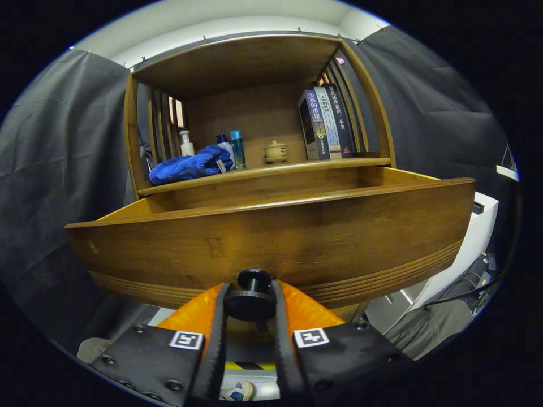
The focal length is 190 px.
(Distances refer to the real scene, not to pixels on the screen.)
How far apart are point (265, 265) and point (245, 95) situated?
0.735m

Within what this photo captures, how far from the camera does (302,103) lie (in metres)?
0.518

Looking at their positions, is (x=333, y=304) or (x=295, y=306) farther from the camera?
(x=333, y=304)

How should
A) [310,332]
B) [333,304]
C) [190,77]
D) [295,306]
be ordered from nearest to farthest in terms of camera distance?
[310,332], [295,306], [333,304], [190,77]

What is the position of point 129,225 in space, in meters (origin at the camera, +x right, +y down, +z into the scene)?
(-0.133, 0.023, 0.136)

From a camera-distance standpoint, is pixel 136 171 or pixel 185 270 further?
pixel 136 171

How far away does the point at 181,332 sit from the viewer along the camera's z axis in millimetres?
59

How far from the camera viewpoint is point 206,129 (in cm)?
65.9

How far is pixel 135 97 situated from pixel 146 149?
834mm

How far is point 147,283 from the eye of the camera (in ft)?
0.511

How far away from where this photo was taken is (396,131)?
3.135 ft

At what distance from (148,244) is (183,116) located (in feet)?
2.258

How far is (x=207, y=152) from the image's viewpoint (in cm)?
41.2

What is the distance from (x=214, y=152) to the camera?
43.0cm

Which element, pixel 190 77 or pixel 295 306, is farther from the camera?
pixel 190 77

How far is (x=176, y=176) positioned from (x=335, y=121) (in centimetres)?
45.5

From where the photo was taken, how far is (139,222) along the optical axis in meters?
0.136

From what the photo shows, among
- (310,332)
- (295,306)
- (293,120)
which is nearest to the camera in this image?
(310,332)

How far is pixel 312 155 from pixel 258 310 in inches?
21.37

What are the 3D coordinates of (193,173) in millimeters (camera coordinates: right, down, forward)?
(-169, -78, 374)

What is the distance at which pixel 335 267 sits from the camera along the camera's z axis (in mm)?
151

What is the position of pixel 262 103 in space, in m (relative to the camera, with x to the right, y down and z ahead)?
(-0.024, -0.449, 0.628)

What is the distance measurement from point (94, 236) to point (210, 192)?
29.4cm
